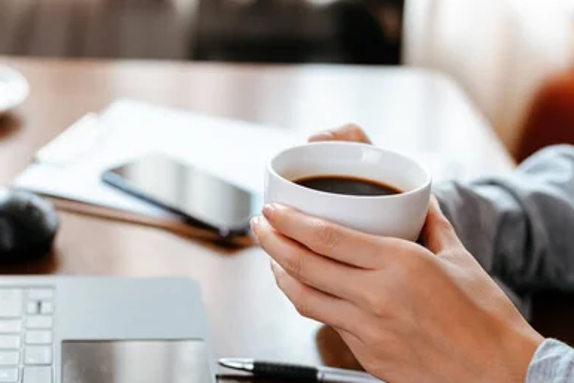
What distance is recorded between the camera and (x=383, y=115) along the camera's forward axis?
109 centimetres

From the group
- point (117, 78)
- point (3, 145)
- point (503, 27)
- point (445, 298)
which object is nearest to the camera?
point (445, 298)

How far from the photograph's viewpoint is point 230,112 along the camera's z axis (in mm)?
1063

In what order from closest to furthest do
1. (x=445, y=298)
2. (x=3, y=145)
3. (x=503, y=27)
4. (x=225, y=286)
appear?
(x=445, y=298) → (x=225, y=286) → (x=3, y=145) → (x=503, y=27)

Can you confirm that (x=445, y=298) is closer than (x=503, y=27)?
Yes

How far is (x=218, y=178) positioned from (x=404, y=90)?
0.36m

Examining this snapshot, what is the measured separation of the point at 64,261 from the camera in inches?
29.9

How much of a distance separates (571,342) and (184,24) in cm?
151

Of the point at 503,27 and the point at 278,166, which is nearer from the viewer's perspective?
the point at 278,166

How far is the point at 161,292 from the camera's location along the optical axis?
2.36ft

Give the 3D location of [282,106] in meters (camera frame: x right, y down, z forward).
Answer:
(0.00, -0.09, 1.09)

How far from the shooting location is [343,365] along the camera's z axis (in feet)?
2.20

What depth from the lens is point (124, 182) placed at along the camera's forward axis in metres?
0.86

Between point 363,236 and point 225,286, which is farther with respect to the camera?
point 225,286

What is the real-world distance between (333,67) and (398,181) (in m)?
0.59

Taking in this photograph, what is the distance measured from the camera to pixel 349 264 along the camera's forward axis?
1.87 ft

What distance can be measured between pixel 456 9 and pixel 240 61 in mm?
524

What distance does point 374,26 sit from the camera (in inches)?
70.9

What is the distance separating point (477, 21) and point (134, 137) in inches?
49.8

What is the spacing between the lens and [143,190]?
0.86 meters

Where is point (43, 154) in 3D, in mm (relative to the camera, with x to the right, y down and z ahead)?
(-217, -33, 905)

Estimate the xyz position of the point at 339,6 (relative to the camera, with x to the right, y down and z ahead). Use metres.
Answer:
(0.10, -0.36, 1.94)

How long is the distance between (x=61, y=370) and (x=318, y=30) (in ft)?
4.53
